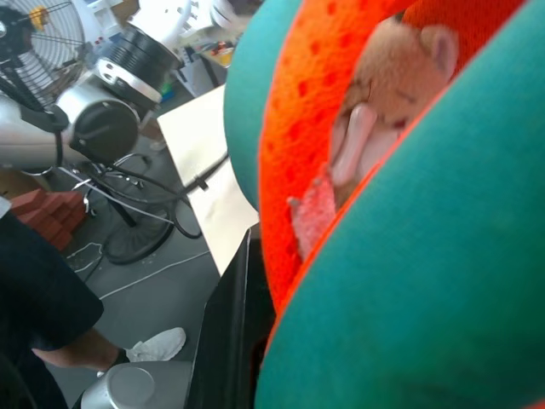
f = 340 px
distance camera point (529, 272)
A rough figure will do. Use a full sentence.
The depth at point (529, 272) is 4 centimetres.

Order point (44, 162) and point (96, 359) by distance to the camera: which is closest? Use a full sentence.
In the depth comparison of point (44, 162) and point (96, 359), the closer one is point (44, 162).

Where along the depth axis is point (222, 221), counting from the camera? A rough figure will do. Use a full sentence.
Looking through the camera, point (222, 221) is about 34 centimetres away.

